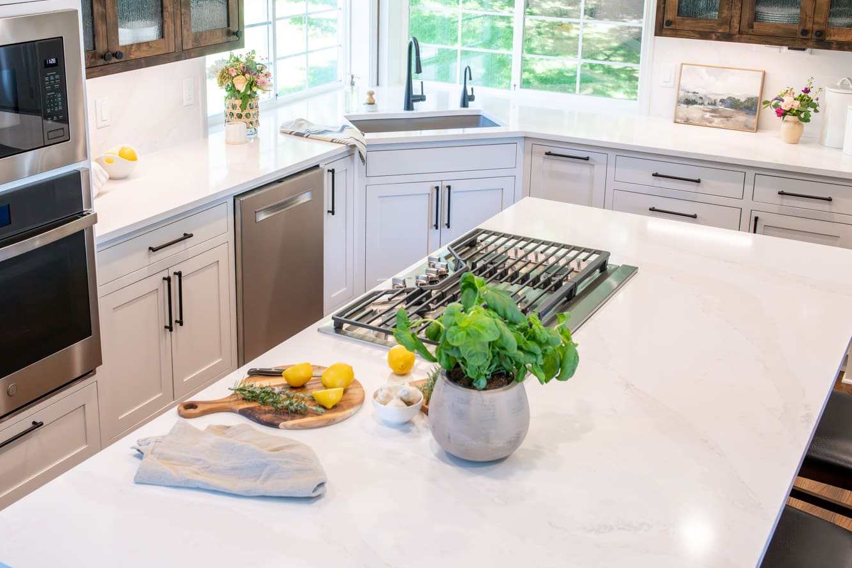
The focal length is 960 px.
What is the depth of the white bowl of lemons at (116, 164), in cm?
357.8
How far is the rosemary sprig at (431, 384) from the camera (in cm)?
196.8
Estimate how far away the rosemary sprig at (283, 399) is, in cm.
198.5
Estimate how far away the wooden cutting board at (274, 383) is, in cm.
196.7
